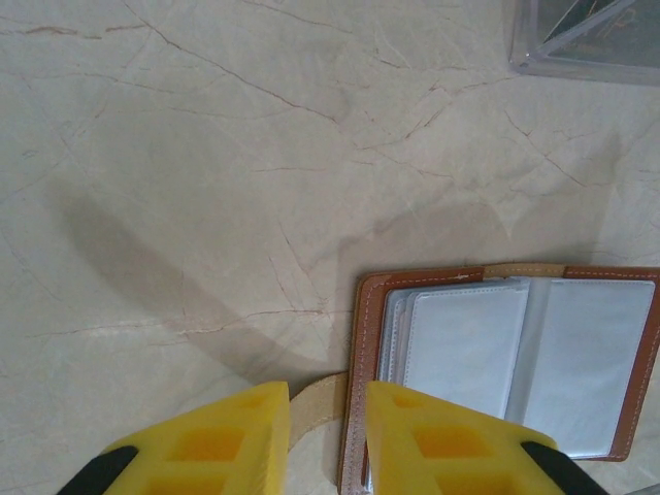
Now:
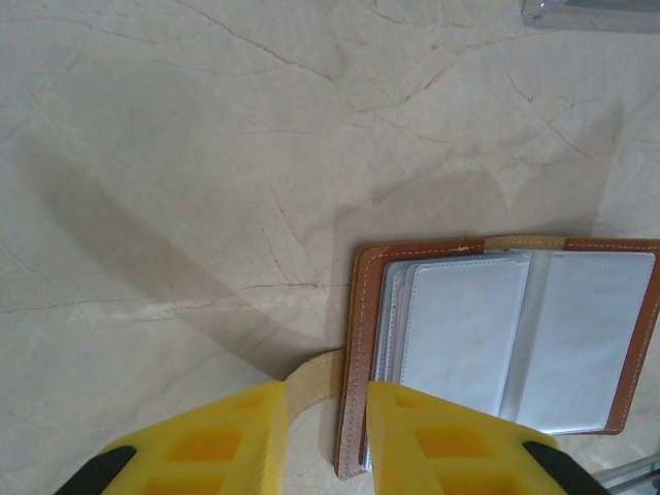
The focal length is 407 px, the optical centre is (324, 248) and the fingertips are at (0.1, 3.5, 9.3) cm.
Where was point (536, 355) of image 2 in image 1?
[537, 380]
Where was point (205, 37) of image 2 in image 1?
[219, 86]
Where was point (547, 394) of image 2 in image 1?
[549, 418]
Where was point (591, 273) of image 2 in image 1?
[590, 301]
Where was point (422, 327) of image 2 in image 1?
[422, 352]
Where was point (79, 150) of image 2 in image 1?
[103, 189]
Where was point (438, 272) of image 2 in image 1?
[438, 300]
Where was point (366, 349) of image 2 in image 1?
[368, 373]
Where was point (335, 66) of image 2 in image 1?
[339, 108]
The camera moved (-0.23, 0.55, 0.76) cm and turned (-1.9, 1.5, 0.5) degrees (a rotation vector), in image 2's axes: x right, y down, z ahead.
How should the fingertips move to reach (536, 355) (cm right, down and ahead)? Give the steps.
Match in image 1: (537, 380)
Lens distortion: small
Corrected for the turn = (537, 380) rotated by (1.9, -1.5, -0.5) degrees = (523, 362)
Parallax in x = 523 − 536 = -13 px
Pixels from centre = 523 − 324 = 199 px
Depth = (focal length × move right − pixels from centre × move ahead) ÷ parallax = (407 × (-0.23) − 199 × 0.76) ÷ (-13) = (-93.61 − 151.24) ÷ (-13) = -244.85 ÷ (-13) = 18.8 cm
Right of the camera ≈ 10.0 cm
Down from the camera ≈ 5.0 cm
From the fingertips = (right, down, depth) − fingertips = (10.0, 5.0, 18.8) − (0.1, 3.5, 9.3) = (9.9, 1.5, 9.5) cm
Is that point where the fingertips would close? no
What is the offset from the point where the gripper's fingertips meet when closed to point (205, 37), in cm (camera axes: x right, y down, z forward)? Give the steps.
Match in image 1: (219, 86)
Lens distortion: small
Corrected for the turn = (219, 86) rotated by (1.9, -1.5, -0.5) degrees = (204, 70)
Parallax in y = 70 − 37 = 33 px
Pixels from centre = 70 − 248 = -178 px
Depth = (focal length × move down − pixels from centre × move ahead) ÷ parallax = (407 × 0.55 − (-178) × 0.76) ÷ 33 = (223.85 − (-135.28)) ÷ 33 = 359.13 ÷ 33 = 10.9 cm
Right of the camera = (x − centre x) × depth ÷ focal length = (205 − 324) × 10.9 ÷ 407 = -3.2 cm
Down from the camera = (y − centre y) × depth ÷ focal length = (37 − 248) × 10.9 ÷ 407 = -5.7 cm
From the fingertips = (right, down, depth) − fingertips = (-3.2, -5.7, 10.9) − (0.1, 3.5, 9.3) = (-3.3, -9.2, 1.6) cm
Is that point where the fingertips would close? no
